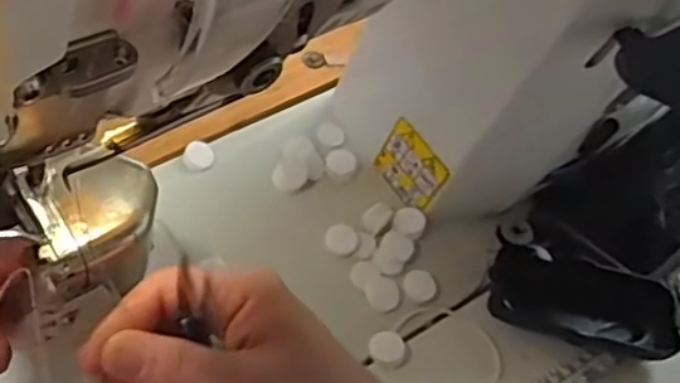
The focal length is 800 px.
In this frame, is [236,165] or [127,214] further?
[236,165]

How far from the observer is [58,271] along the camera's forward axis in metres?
0.295

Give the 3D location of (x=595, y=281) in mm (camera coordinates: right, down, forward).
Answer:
(158, 56, 550)

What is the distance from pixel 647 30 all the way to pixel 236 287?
24.3cm

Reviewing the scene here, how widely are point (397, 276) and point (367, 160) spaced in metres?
0.090

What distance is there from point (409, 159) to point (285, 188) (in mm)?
83

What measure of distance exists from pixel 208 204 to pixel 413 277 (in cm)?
13.9

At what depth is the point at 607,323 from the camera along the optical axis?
54.5 cm

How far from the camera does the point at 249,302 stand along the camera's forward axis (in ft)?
1.007

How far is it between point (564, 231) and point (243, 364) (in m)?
0.332

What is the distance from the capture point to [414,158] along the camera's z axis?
53.4 centimetres

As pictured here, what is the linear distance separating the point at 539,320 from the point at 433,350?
0.238 feet

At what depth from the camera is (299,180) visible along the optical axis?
53.3 centimetres

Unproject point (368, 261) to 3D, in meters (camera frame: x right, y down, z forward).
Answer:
(0.016, 0.045, 0.533)

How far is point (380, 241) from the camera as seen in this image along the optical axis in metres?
0.537

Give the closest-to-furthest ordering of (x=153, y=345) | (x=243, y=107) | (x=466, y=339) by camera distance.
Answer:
1. (x=153, y=345)
2. (x=466, y=339)
3. (x=243, y=107)

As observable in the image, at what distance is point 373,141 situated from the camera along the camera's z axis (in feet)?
1.863

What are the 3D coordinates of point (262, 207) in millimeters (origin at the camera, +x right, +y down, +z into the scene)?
(-52, 10, 532)

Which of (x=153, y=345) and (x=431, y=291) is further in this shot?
(x=431, y=291)

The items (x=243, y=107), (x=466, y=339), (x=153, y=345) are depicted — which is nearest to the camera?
(x=153, y=345)

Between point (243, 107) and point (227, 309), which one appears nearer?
point (227, 309)

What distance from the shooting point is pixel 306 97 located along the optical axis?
57.7 cm

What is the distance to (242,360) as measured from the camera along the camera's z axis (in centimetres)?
29.6
